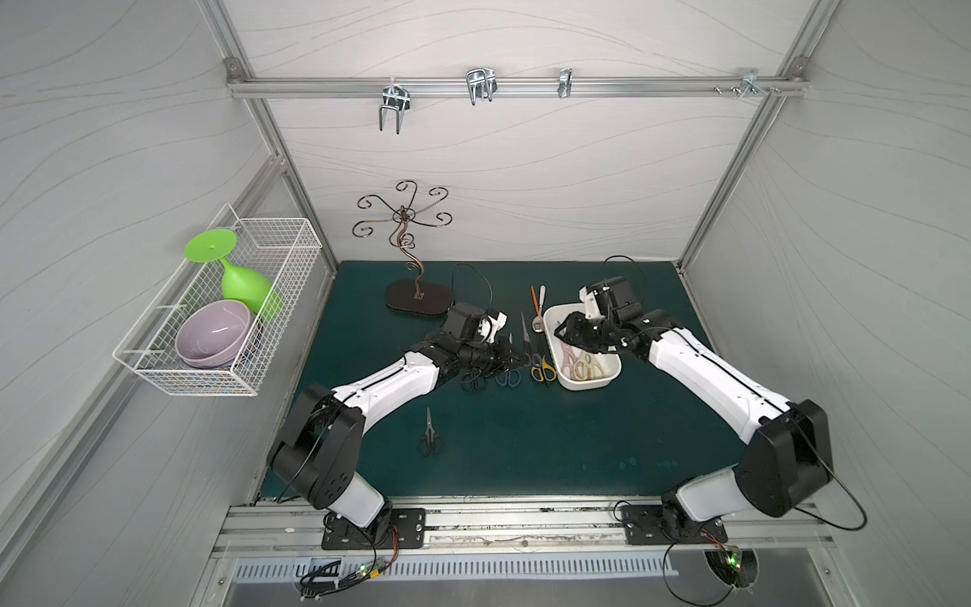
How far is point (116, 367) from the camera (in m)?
0.543
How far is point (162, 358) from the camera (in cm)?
58.9
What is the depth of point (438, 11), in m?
0.740
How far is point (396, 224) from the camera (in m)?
0.883
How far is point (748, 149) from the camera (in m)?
0.935
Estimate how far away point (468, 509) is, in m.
0.783
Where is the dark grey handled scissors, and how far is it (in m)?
(432, 442), 0.865 m
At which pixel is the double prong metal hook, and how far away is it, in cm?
(395, 96), 79.8 cm
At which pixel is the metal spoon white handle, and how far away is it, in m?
(538, 324), 1.084 m
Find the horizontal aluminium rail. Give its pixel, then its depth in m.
(238, 86), 0.784 m
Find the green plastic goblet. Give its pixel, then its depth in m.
(213, 245), 0.595 m
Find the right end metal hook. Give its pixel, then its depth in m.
(750, 82), 0.775 m
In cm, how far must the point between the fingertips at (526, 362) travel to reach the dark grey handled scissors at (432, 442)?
29.2
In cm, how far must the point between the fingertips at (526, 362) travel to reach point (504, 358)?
10.7
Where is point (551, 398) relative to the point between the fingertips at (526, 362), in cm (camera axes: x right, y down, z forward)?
7.4, 11.3, 11.6
